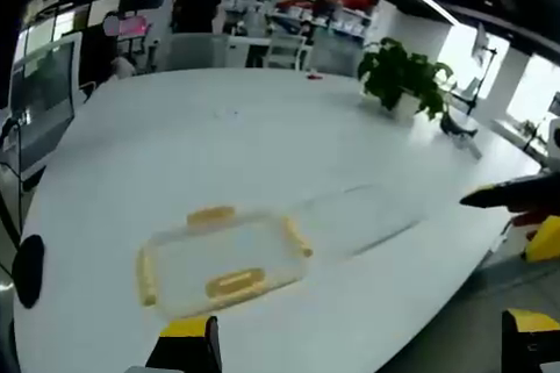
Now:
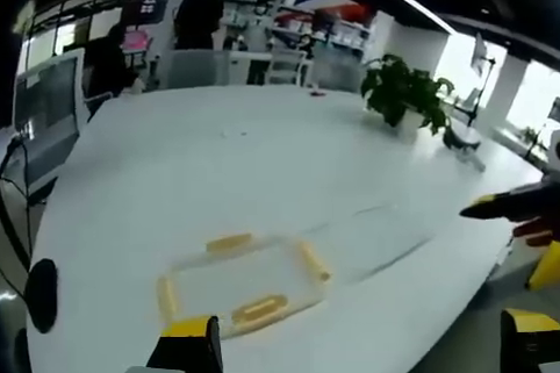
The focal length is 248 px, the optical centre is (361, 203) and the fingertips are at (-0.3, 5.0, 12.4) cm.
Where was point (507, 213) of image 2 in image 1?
[505, 202]
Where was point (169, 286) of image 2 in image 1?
[146, 257]
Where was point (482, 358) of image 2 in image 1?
[472, 345]
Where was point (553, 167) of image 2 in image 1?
[551, 157]
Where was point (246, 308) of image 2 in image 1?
[221, 280]
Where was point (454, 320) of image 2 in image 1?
[444, 304]
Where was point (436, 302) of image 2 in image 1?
[425, 285]
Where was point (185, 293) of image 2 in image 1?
[163, 266]
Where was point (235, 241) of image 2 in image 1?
[216, 213]
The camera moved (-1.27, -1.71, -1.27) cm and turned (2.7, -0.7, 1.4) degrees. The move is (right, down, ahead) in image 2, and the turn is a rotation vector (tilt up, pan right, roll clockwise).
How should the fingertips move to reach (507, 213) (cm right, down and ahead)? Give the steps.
Same point in image 1: (505, 202)
Lens distortion: too large to triangulate
Depth by eye ~ 26.4 cm
Right of the camera ~ 17.7 cm
Down from the camera ~ 1.2 cm
Offset = (right, down, depth) - fingertips = (17.7, 1.2, 26.4) - (-0.3, 5.0, 12.4) = (18.0, -3.8, 14.0) cm
If I closed now, would that point be between the fingertips? no
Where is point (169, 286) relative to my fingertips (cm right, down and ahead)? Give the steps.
Same point in image 1: (146, 257)
Lens distortion: too large to triangulate
Depth by eye ~ 20.4 cm
Right of the camera ~ -21.8 cm
Down from the camera ~ 9.4 cm
Offset = (right, down, depth) - fingertips = (-21.8, 9.4, 20.4) - (-0.3, 5.0, 12.4) = (-21.5, 4.4, 8.0) cm
If I closed now, would that point be between the fingertips? no
